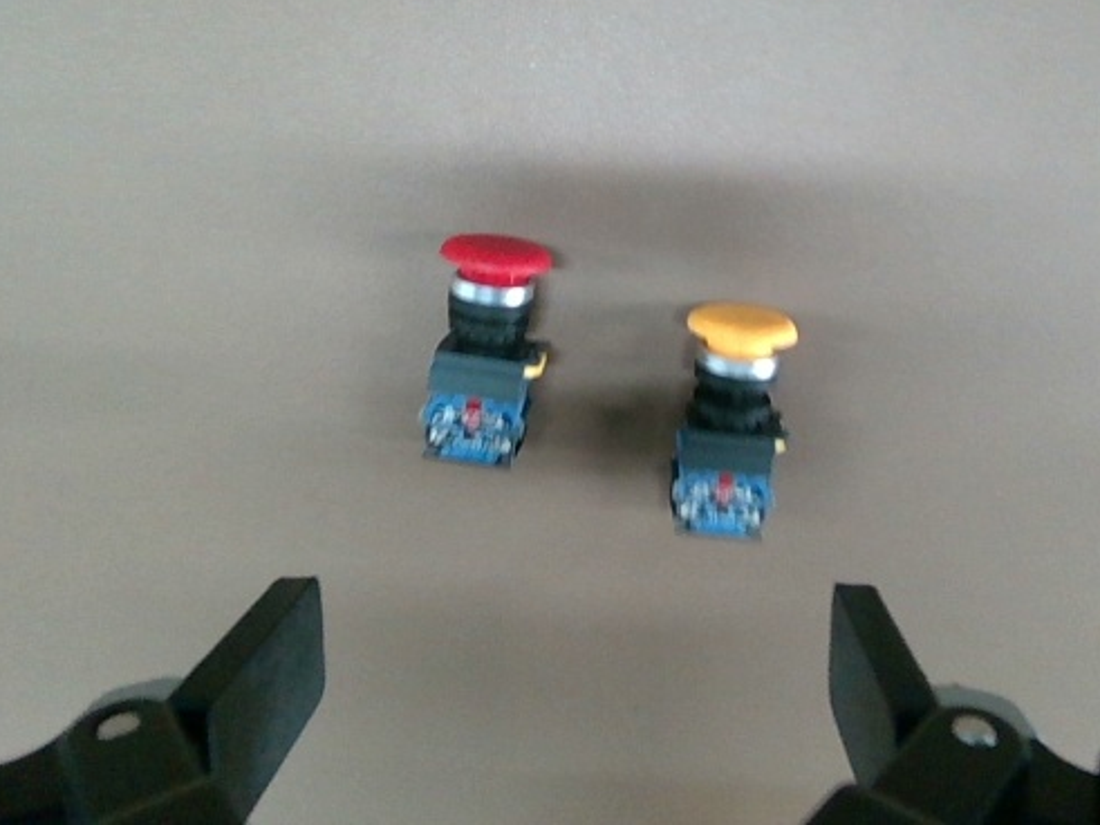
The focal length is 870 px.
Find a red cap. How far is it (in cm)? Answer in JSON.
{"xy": [489, 258], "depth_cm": 29.6}
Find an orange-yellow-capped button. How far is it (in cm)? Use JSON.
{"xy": [749, 332], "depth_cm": 30.2}
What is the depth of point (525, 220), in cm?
32.2
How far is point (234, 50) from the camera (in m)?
0.31
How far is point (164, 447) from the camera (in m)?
0.34
